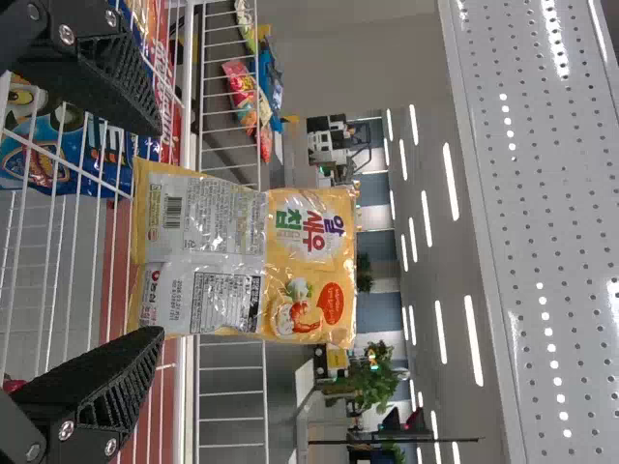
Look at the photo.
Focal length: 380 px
width of the prawn-pictured snack bag near column 235, row 258, in cm? Answer in JSON. -> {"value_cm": 14.1}
What size is the prawn-pictured snack bag near column 235, row 258 along its longest edge, in cm? Answer in JSON. -> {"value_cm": 22.7}
